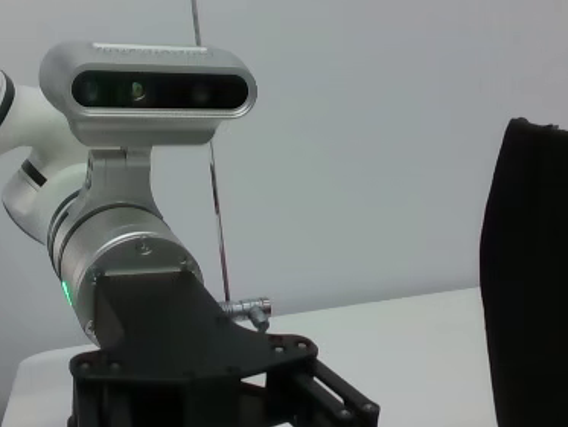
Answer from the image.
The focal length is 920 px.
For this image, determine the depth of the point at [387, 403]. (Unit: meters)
Depth: 0.628 m.
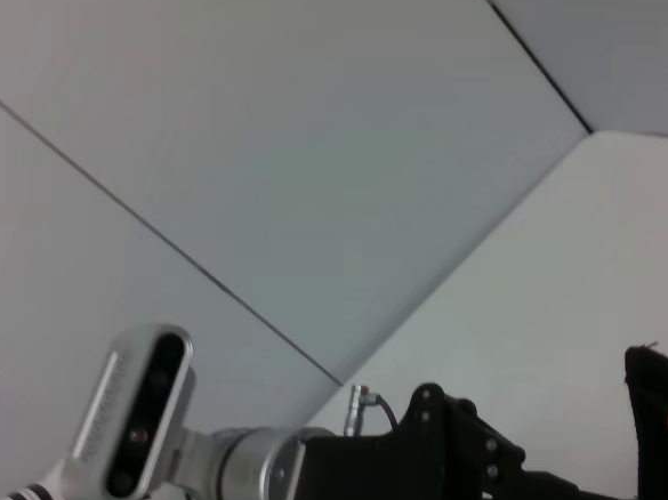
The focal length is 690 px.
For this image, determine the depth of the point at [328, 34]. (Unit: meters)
Depth: 0.705 m.
